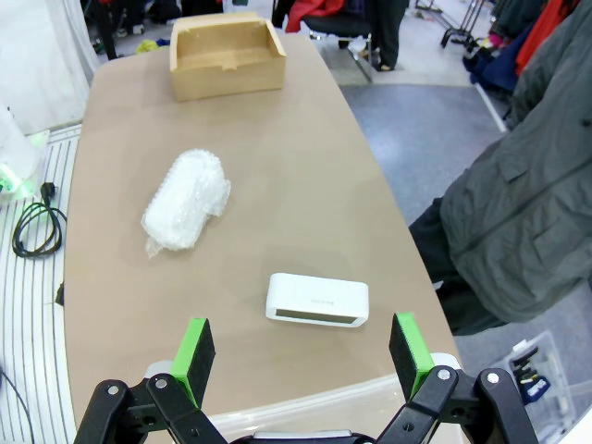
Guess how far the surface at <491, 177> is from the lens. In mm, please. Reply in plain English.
The z-distance from the camera to the surface at <491, 177> is 544 mm.
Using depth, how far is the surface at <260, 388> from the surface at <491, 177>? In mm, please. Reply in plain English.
The distance separating the surface at <260, 388> and the surface at <491, 177> is roughly 528 mm.
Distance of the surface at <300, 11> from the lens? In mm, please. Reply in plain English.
Relative to the camera, the surface at <300, 11> sits at a depth of 1843 mm.
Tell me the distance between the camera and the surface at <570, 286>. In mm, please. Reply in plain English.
The surface at <570, 286> lies at roughly 476 mm from the camera.
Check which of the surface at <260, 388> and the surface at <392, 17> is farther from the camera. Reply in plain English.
Comparing the surface at <260, 388> with the surface at <392, 17>, the object at greater depth is the surface at <392, 17>.
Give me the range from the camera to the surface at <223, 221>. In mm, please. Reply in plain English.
The photo places the surface at <223, 221> at a depth of 547 mm.
